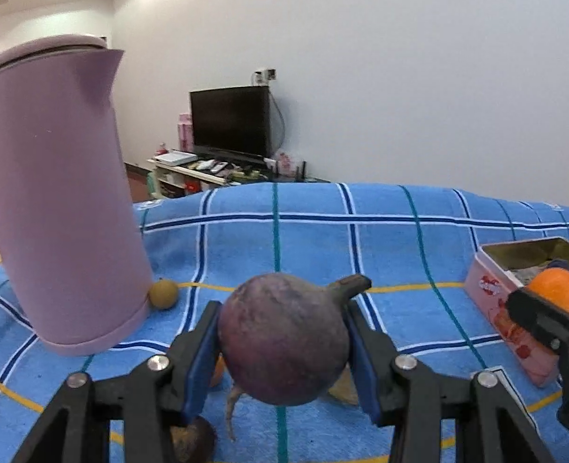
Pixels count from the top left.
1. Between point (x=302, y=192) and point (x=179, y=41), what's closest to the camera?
Point (x=302, y=192).
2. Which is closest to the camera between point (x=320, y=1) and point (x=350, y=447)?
Point (x=350, y=447).
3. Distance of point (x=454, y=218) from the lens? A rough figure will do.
30cm.
